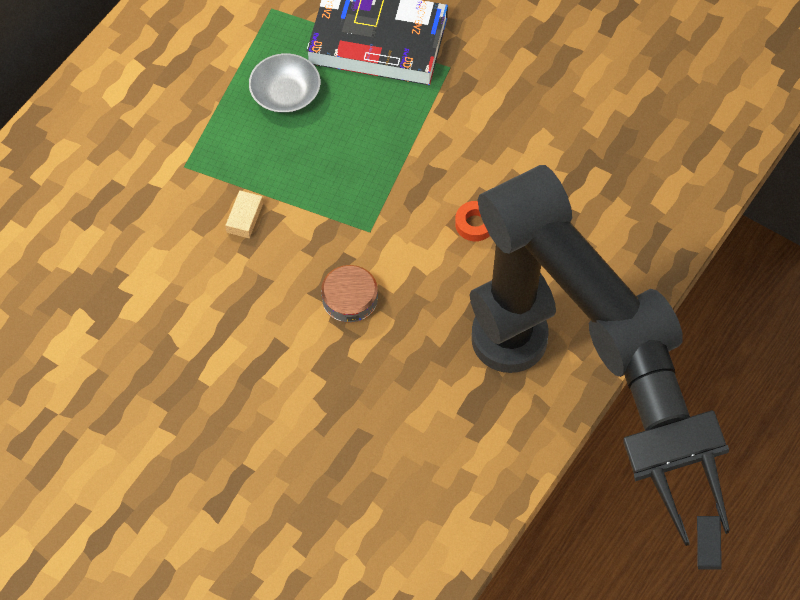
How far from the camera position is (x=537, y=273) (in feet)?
8.804

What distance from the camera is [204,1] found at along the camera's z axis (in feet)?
10.561

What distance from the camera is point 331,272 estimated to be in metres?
2.925

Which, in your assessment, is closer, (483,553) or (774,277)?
(483,553)

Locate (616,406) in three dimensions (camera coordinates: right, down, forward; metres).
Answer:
(0.432, 0.212, 3.853)

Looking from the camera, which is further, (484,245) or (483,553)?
(484,245)

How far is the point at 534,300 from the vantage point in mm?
2761

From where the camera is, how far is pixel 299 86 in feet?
10.264

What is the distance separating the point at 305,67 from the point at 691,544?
1250 millimetres

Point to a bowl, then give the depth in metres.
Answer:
[284,83], 3.131 metres

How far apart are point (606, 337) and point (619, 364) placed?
0.040 metres

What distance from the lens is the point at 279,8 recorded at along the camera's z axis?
3211 millimetres

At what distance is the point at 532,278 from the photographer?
105.54 inches

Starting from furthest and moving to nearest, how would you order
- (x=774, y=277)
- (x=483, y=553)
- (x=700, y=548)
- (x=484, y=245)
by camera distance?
1. (x=774, y=277)
2. (x=484, y=245)
3. (x=483, y=553)
4. (x=700, y=548)

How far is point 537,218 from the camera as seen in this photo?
2526 mm

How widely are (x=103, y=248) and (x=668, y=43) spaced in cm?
97.9

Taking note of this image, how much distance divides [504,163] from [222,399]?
0.596 m

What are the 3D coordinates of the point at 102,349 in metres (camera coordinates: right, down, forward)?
(-0.447, 0.074, 2.904)
